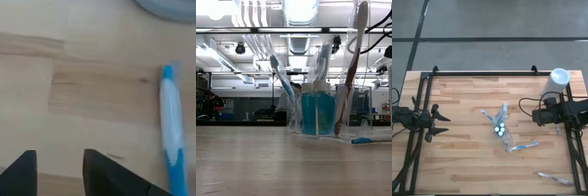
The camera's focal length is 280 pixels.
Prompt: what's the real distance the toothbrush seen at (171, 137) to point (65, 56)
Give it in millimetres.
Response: about 96mm

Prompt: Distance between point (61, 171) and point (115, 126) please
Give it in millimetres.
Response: about 52mm

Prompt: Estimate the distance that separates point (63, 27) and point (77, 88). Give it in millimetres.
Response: about 49mm

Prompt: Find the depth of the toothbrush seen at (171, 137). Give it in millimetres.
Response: about 212mm

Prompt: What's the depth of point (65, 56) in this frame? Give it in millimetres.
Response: about 216mm

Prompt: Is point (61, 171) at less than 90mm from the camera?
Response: nope

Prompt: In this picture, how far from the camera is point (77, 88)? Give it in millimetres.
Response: about 213mm

